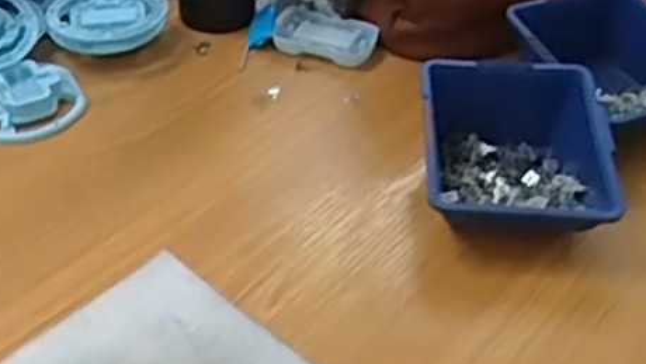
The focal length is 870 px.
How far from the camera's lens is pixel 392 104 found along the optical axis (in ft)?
2.296

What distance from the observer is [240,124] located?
69.2 cm

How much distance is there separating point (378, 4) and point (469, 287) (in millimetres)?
279

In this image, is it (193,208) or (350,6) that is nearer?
(193,208)

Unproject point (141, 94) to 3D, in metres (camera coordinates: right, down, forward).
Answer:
(-0.150, -0.072, 0.700)

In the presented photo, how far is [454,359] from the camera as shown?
0.535 m

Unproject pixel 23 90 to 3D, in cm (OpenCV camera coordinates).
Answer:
(-24.3, -7.4, 67.9)

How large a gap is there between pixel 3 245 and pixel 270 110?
23.6 cm

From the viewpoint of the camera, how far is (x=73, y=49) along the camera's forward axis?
2.381ft

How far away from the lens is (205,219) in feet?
2.001

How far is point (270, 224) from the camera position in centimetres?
61.4

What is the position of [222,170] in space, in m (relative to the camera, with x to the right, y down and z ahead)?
(-0.077, -0.009, 0.653)

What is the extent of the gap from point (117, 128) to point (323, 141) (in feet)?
0.537

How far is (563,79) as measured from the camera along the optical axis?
636 mm

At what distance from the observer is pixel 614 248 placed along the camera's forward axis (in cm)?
59.9

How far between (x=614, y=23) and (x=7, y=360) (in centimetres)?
52.0

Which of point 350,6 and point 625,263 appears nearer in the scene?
point 625,263

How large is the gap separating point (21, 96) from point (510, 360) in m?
0.416

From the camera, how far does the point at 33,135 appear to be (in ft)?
2.168

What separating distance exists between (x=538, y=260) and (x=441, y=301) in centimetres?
7.7
